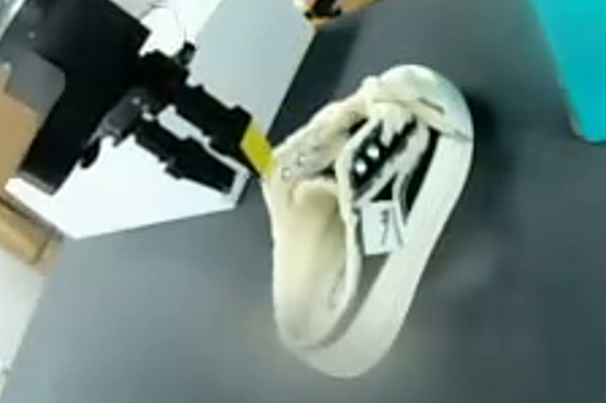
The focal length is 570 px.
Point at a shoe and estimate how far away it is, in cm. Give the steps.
Pixel: (363, 185)
Edges: (274, 175), (433, 245)
Span in pixels = sqrt((433 - 274)**2 + (245 - 175)**2) = 174 px
Physical span ~ 11.9 cm
Distance = focal length * physical span / span in pixels = 570 * 11.9 / 174 = 39.0 cm
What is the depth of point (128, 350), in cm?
55.9
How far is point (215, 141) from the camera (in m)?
0.354
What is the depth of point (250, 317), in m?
0.481
